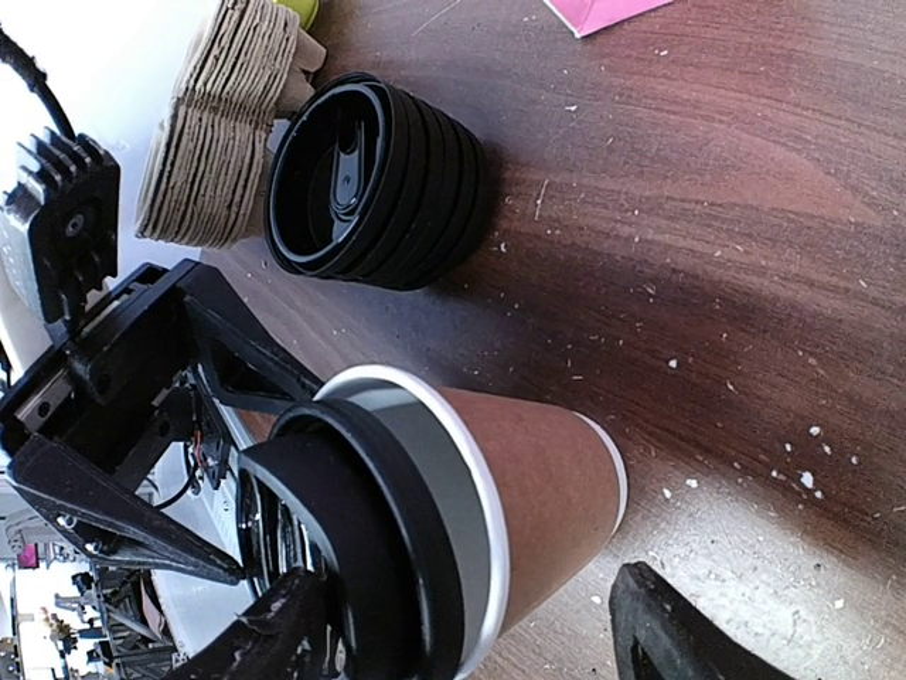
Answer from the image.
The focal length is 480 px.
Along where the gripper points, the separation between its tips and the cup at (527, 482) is 0.8 inches.
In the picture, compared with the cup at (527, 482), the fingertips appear lower.
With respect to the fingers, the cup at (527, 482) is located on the right.
